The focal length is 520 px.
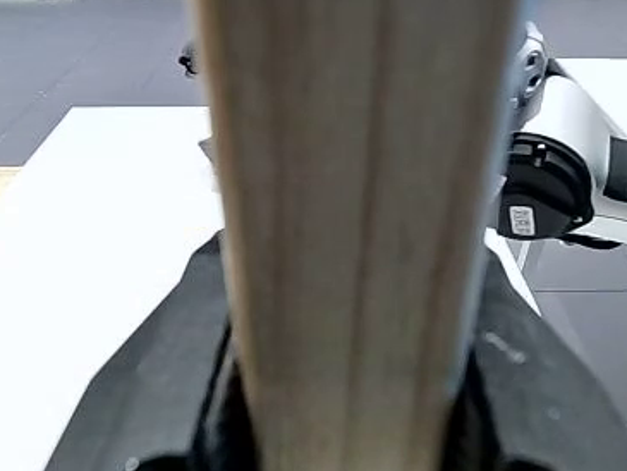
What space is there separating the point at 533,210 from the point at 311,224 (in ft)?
0.949

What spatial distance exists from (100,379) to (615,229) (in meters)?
0.337

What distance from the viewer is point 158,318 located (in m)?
0.066

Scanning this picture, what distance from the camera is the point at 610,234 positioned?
324 mm

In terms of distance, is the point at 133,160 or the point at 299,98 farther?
the point at 133,160

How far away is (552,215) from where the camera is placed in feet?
1.000

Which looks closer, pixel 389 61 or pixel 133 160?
pixel 389 61

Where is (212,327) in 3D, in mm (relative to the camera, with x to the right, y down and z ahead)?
(-12, 11, 64)

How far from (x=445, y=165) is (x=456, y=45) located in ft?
0.034

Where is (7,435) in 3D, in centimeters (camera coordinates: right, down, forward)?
(-26.8, 17.6, 48.6)

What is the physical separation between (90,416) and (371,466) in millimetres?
33

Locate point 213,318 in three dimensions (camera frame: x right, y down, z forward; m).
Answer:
(-0.012, 0.010, 0.066)

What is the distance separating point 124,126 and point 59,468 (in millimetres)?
974

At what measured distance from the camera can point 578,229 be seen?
319 mm

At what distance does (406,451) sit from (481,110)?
4.2 cm

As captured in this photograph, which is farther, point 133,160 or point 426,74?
point 133,160

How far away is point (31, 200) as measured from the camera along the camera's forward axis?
0.774 m

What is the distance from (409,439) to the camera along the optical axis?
6.2 centimetres

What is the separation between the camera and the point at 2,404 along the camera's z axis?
511 mm

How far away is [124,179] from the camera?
0.812 m

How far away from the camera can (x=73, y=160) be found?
2.811ft
